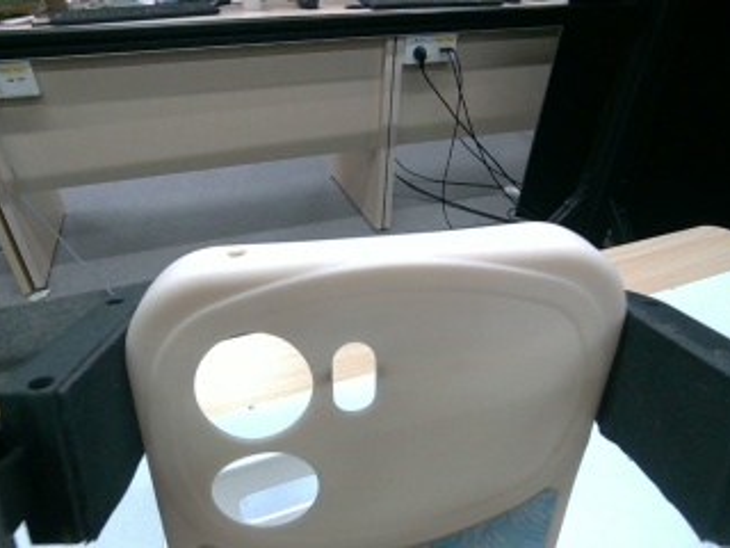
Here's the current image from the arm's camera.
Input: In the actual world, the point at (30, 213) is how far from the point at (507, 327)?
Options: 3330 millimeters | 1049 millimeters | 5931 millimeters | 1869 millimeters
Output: 1869 millimeters
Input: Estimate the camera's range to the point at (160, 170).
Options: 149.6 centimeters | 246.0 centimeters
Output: 149.6 centimeters
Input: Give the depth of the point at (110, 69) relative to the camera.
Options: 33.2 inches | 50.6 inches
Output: 50.6 inches
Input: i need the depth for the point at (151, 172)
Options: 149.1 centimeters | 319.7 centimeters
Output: 149.1 centimeters
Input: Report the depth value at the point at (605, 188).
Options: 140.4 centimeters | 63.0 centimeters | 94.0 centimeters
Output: 140.4 centimeters
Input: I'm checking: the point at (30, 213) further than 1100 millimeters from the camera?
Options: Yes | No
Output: Yes
